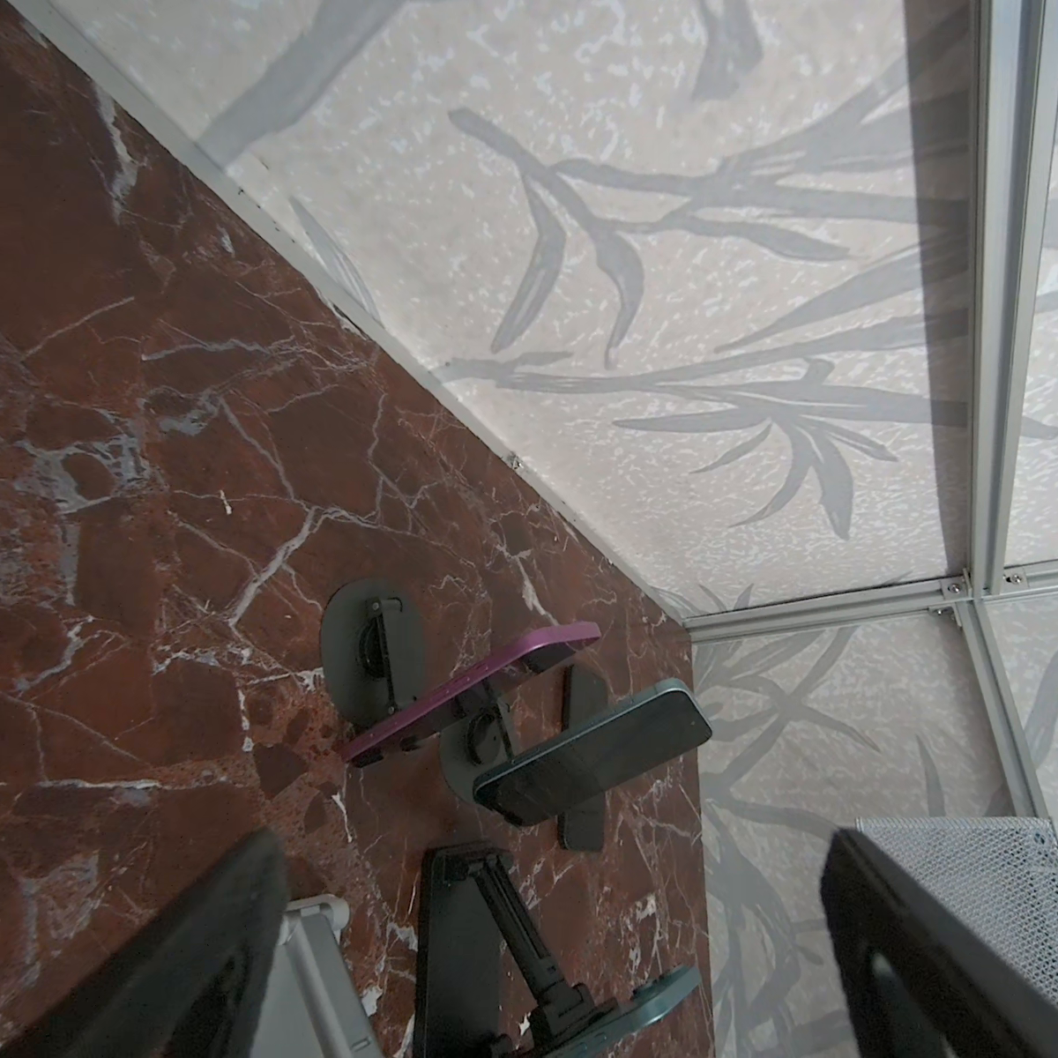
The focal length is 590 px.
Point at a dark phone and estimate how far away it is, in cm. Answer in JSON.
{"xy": [630, 740], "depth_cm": 36.4}
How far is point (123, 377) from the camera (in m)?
0.27
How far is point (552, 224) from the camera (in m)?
0.39
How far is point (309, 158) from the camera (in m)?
0.36
